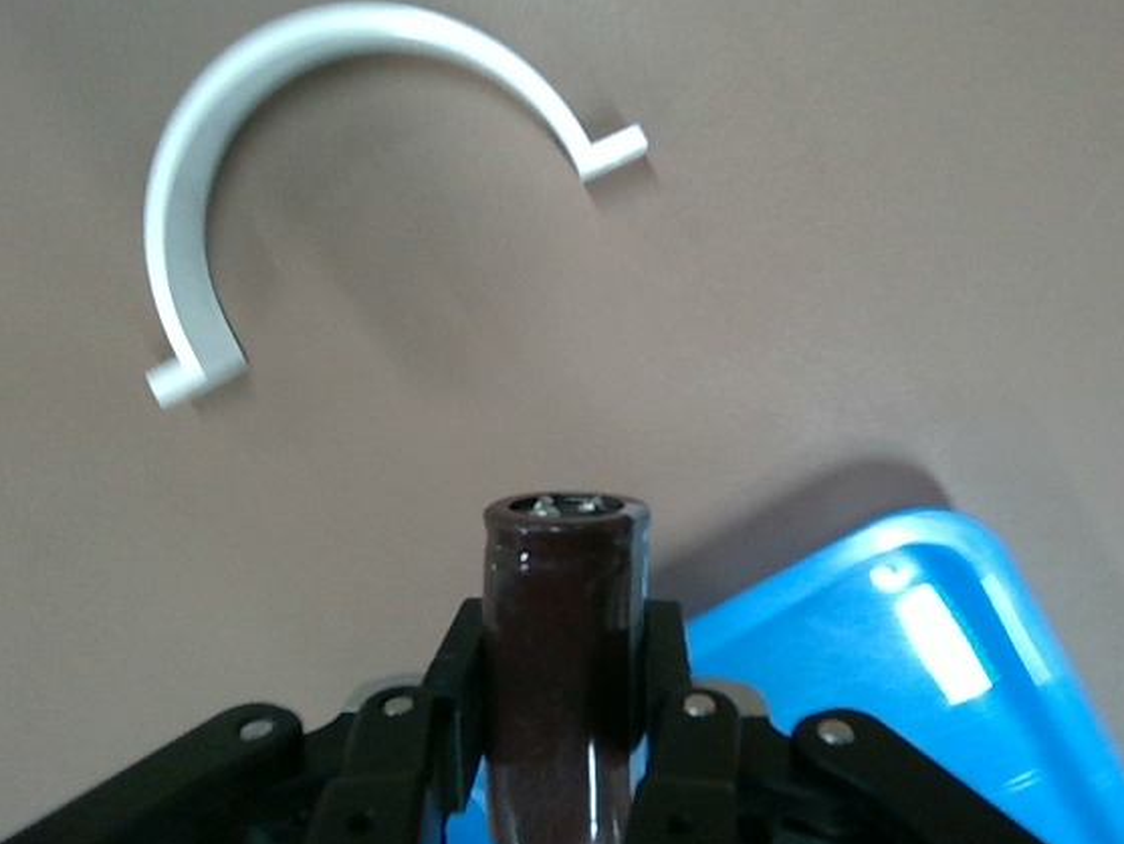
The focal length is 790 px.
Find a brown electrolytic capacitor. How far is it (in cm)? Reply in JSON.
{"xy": [564, 550], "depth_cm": 12.9}
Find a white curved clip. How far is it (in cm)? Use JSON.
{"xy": [299, 43], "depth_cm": 26.2}
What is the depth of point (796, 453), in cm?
31.0
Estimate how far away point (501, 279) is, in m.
0.30
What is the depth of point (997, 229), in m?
0.29
